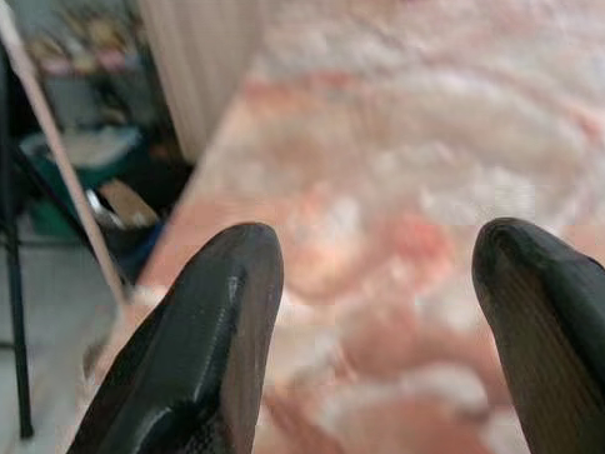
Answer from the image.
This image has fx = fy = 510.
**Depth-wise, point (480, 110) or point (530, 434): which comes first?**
point (530, 434)

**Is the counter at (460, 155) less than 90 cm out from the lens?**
yes

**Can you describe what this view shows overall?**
Two dark gripper fingers are held open over a mottled surface, with nothing between them. To the left, out of focus, there are thin poles, a teal container and some clutter in the background.

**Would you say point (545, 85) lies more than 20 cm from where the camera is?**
yes

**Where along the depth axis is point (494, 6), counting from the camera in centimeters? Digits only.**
72.5

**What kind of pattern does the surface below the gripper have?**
It has a blotchy, marble-like pattern in pinkish red, cream and white.

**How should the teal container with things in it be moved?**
Keep it level so nothing spills.

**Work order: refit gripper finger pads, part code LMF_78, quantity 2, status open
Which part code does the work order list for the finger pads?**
LMF_78

